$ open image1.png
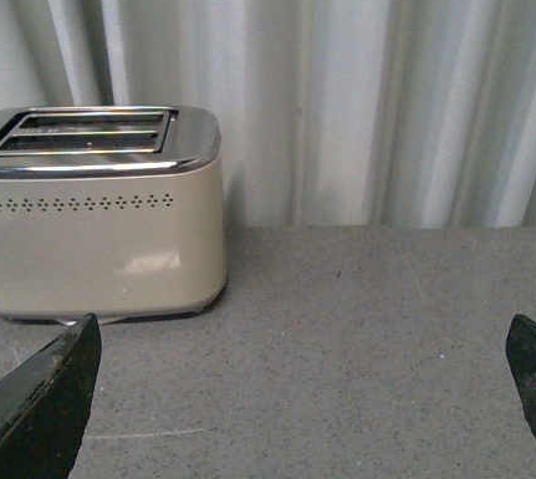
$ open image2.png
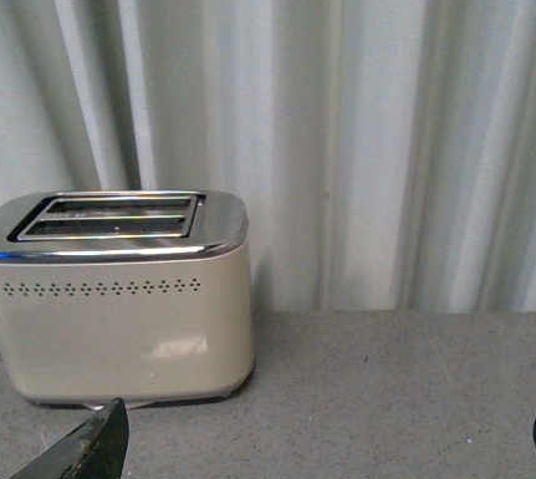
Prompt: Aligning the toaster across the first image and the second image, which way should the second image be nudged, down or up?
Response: Up.

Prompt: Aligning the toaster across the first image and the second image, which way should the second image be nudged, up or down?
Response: Up.

